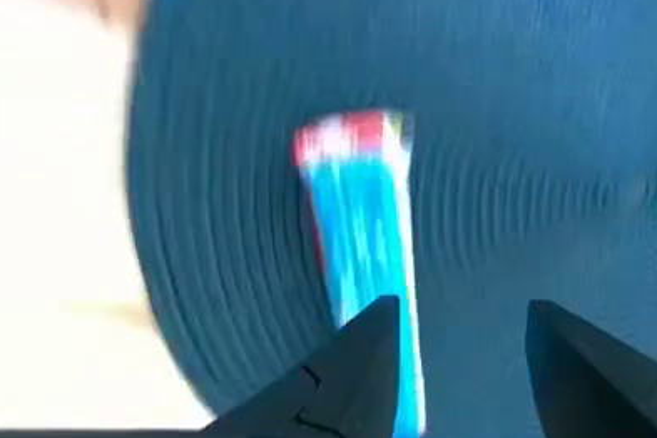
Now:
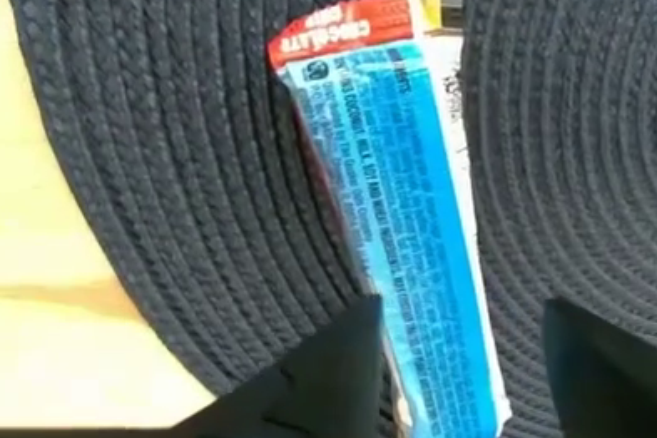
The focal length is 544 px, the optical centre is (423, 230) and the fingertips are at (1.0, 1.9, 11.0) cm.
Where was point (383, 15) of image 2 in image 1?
[367, 132]
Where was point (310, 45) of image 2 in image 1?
[321, 142]
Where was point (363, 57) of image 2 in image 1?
[353, 154]
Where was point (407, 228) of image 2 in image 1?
[370, 267]
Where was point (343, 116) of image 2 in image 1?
[337, 184]
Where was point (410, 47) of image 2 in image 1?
[381, 149]
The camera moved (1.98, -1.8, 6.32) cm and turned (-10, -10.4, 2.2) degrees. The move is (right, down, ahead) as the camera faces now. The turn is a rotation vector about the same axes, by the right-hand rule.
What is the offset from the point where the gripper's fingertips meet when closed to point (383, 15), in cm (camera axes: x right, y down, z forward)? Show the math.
Same point in image 1: (367, 132)
Lens distortion: small
Corrected for the turn = (367, 132) rotated by (10, 10.4, -2.2) degrees = (460, 30)
Disparity in x = 460 - 383 = 77 px
Pixels from centre = 460 - 423 = 37 px
Depth = (focal length × move right - pixels from centre × move ahead) / disparity = (544 × 1.98 - 37 × 6.32) / 77 = (1077.12 - 233.84) / 77 = 843.28 / 77 = 11.0 cm
Right of the camera = (x - centre x) × depth / focal length = (383 - 423) × 11.0 / 544 = -0.8 cm
Down from the camera = (y - centre y) × depth / focal length = (15 - 230) × 11.0 / 544 = -4.3 cm
Offset = (right, down, depth) - fingertips = (-0.8, -4.3, 11.0) - (1.0, 1.9, 11.0) = (-1.8, -6.2, 0.0) cm
Would the fingertips close on that exact spot? no
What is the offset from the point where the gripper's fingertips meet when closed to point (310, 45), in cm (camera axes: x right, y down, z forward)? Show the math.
Same point in image 1: (321, 142)
Lens distortion: small
Corrected for the turn = (321, 142) rotated by (10, 10.4, -2.2) degrees = (414, 45)
Disparity in x = 414 - 310 = 104 px
Pixels from centre = 414 - 423 = -9 px
Depth = (focal length × move right - pixels from centre × move ahead) / disparity = (544 × 1.98 - (-9) × 6.32) / 104 = (1077.12 - (-56.88)) / 104 = 1134 / 104 = 10.9 cm
Right of the camera = (x - centre x) × depth / focal length = (310 - 423) × 10.9 / 544 = -2.3 cm
Down from the camera = (y - centre y) × depth / focal length = (45 - 230) × 10.9 / 544 = -3.7 cm
Offset = (right, down, depth) - fingertips = (-2.3, -3.7, 10.9) - (1.0, 1.9, 11.0) = (-3.3, -5.6, -0.1) cm
Would the fingertips close on that exact spot? no
